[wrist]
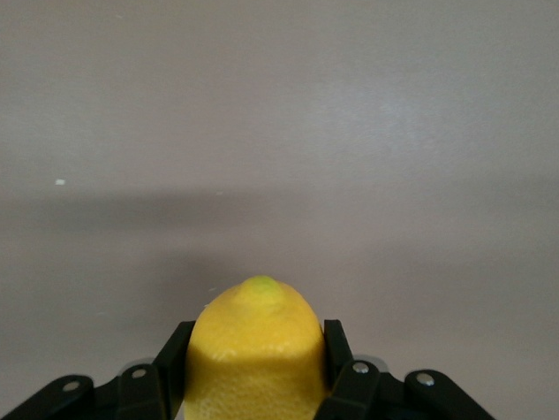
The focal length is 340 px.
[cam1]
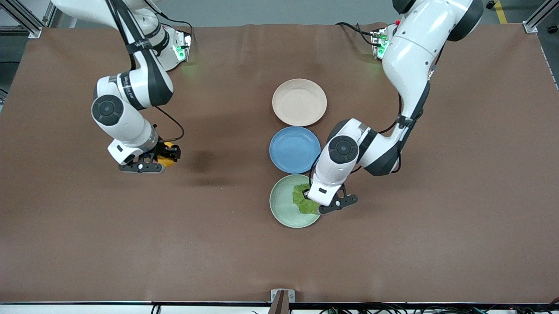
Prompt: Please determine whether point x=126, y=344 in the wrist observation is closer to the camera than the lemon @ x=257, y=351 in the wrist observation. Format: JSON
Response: {"value": false}

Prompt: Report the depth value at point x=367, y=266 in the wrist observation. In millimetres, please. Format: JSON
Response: {"value_mm": 290}

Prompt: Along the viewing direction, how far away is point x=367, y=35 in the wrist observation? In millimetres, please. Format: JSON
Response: {"value_mm": 266}

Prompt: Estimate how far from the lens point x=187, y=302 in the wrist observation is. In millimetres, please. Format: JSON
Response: {"value_mm": 292}

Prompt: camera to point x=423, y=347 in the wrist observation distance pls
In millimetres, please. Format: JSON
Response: {"value_mm": 300}

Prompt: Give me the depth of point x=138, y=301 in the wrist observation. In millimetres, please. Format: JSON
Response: {"value_mm": 292}

